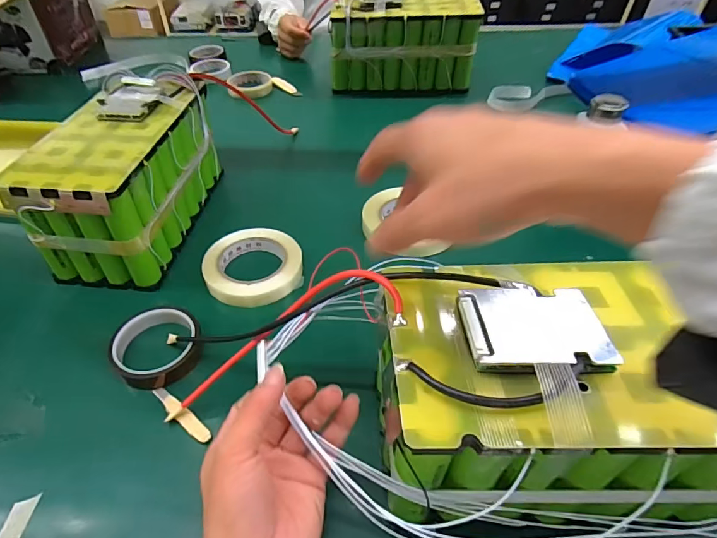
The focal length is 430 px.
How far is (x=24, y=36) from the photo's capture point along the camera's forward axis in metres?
0.91

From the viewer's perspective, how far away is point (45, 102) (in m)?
0.97

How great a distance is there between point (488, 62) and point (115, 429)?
1.17 metres

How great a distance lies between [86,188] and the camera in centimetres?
40.3

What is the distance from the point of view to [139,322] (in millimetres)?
441

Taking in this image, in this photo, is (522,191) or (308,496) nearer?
(522,191)

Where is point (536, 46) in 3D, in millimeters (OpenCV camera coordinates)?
(432, -547, 1121)

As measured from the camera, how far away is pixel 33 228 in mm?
433

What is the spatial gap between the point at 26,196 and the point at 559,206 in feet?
1.56

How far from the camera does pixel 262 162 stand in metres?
0.74

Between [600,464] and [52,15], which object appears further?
[52,15]

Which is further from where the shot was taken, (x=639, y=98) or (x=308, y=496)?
(x=639, y=98)

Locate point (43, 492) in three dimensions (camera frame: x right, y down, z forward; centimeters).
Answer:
(-26.3, 18.7, 32.7)

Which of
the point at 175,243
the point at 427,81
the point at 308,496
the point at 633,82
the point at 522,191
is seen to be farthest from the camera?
the point at 427,81

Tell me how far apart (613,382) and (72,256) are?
0.54m

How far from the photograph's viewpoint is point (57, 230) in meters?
0.44

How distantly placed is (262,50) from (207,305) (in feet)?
2.65

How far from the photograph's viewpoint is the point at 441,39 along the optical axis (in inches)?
32.12

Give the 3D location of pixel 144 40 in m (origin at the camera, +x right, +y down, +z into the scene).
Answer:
(-0.618, -0.654, 1.193)

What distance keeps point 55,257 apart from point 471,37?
30.15 inches

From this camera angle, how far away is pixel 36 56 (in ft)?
3.08

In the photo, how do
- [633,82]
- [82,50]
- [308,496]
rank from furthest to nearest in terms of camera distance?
1. [82,50]
2. [633,82]
3. [308,496]

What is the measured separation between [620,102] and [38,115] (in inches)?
46.29
